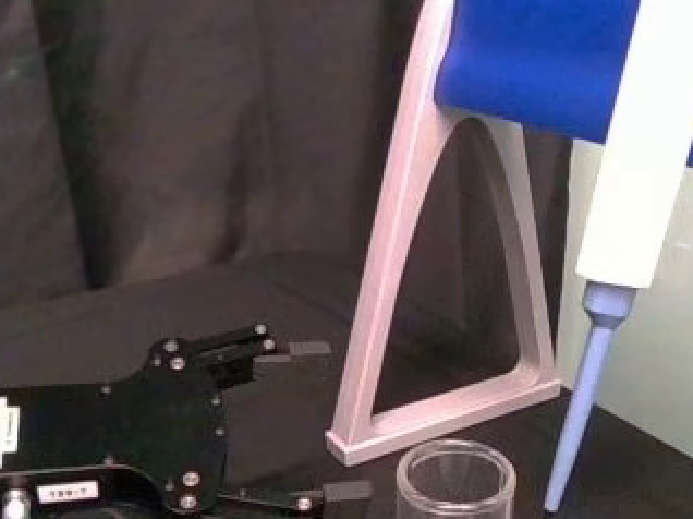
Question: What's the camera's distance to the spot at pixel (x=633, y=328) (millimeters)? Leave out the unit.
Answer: 891

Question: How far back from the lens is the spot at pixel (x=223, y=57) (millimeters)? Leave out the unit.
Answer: 744

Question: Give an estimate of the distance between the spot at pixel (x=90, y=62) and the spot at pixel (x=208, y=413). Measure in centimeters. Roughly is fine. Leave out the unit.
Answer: 44

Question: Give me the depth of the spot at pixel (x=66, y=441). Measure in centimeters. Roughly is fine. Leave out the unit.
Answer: 31

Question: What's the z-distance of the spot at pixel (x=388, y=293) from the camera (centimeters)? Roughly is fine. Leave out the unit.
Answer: 47

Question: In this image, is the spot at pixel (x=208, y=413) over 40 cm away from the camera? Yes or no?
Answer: No

